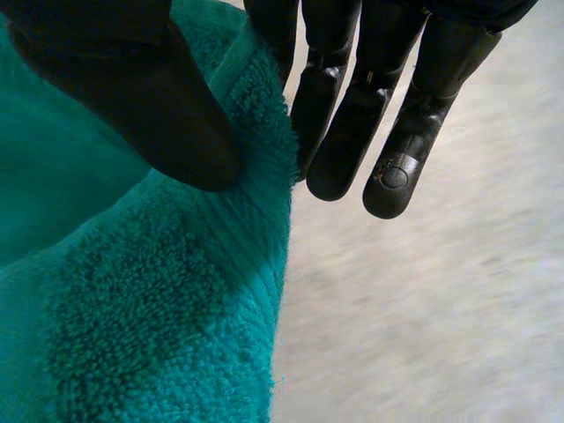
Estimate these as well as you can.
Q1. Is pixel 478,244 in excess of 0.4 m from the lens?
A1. yes

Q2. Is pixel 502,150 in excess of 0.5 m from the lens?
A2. yes

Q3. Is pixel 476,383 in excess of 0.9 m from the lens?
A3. no

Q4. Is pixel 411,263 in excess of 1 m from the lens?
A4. no

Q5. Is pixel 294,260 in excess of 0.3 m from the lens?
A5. yes

